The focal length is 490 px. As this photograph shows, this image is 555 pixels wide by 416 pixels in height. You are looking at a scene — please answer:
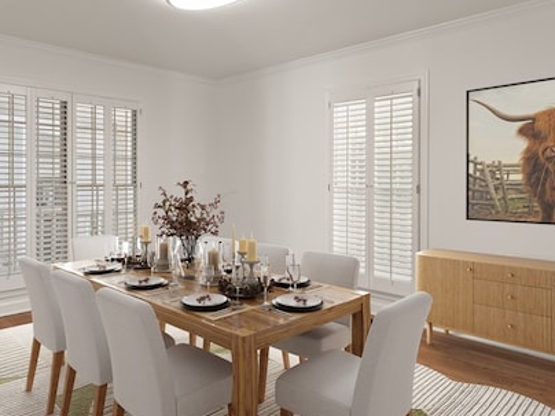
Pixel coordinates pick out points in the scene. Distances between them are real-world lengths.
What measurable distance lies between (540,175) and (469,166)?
545 mm

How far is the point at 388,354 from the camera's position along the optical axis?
194 centimetres

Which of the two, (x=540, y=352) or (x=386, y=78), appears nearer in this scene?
(x=540, y=352)

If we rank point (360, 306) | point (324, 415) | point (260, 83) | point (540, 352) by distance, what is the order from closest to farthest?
point (324, 415) → point (360, 306) → point (540, 352) → point (260, 83)

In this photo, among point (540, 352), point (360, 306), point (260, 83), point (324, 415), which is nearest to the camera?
point (324, 415)

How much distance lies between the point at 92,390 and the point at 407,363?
205 centimetres

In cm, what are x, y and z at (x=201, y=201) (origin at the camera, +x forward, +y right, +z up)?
(639, -102, 9)

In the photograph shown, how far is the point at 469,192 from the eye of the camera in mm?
4227

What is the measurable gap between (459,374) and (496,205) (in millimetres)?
1403

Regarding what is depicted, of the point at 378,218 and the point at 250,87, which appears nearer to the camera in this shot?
the point at 378,218

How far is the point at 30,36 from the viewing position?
4417 millimetres

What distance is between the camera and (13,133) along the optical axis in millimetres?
4583

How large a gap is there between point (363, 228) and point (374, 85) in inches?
55.4

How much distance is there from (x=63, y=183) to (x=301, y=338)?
3.31m

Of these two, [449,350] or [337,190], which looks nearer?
[449,350]

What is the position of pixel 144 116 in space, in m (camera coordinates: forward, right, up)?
(5.66, -1.57, 1.09)

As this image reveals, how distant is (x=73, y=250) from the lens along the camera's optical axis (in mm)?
3856

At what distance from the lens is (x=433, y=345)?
408 centimetres

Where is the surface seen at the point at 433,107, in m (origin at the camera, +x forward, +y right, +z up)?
(4.41, 1.38, 0.89)

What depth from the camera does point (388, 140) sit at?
4.73 meters

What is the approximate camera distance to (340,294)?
267 cm

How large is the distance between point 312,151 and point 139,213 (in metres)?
2.13

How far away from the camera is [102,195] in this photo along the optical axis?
5.27m
